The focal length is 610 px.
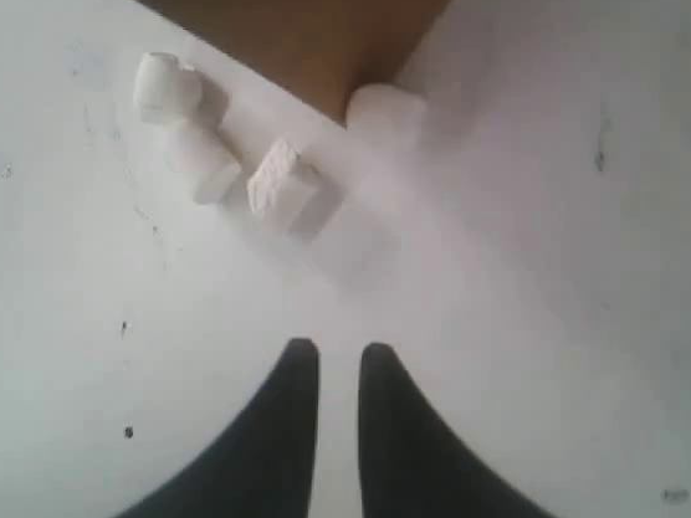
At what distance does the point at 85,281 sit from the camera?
264 mm

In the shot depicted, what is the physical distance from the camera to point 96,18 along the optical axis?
266 mm

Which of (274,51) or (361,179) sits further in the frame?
(361,179)

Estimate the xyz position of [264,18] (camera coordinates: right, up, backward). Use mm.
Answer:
(-20, 61, -152)

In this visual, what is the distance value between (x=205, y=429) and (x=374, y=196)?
11.2 centimetres

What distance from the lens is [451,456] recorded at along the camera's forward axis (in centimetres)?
8.1

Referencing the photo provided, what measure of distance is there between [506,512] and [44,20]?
292 millimetres

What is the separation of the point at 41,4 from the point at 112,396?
0.180 m

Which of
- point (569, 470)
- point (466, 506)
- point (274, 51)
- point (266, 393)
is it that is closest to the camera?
point (466, 506)

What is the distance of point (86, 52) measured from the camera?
0.267 metres

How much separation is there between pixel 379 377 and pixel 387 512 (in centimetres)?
2.5

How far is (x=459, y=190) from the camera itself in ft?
0.700

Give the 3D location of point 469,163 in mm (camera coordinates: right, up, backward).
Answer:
(43, 33, -212)

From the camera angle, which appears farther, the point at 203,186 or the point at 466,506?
the point at 203,186

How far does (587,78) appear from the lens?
7.90 inches

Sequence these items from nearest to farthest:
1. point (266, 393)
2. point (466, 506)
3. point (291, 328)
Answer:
point (466, 506) < point (266, 393) < point (291, 328)

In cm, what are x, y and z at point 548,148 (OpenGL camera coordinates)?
(6.8, 3.7, -20.4)

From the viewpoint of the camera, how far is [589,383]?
19.9cm

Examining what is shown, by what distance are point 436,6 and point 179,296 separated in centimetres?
14.8

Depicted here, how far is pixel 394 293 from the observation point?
0.722 feet

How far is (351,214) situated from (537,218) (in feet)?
0.215

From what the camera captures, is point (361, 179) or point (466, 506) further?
point (361, 179)

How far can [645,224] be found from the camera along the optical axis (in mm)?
195
